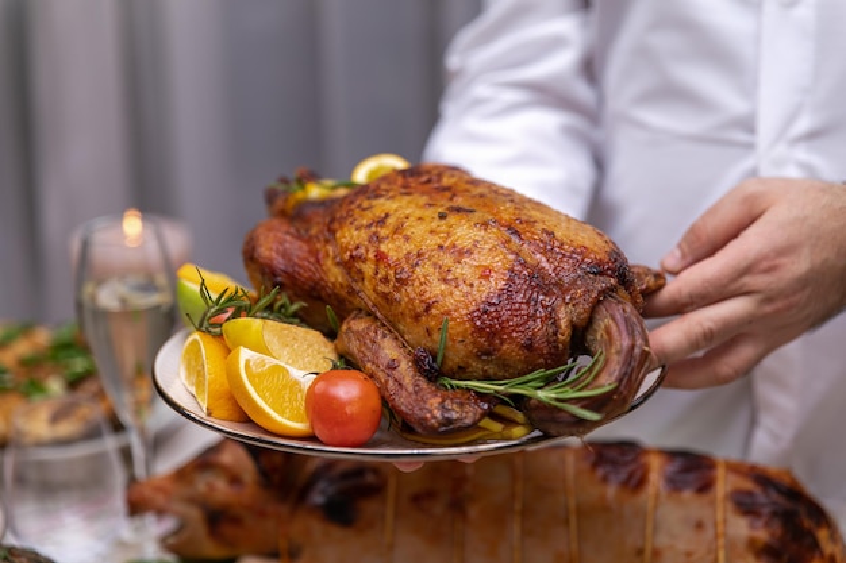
Of the champagne flute at (127, 317) and the lemon slice at (283, 343), the camera is farther from the champagne flute.
From the look of it, the rosemary sprig at (537, 384) is 78.5 cm from the camera.
In camera coordinates, the white ceramic plate at (315, 447) has a depth of 77.0 cm.
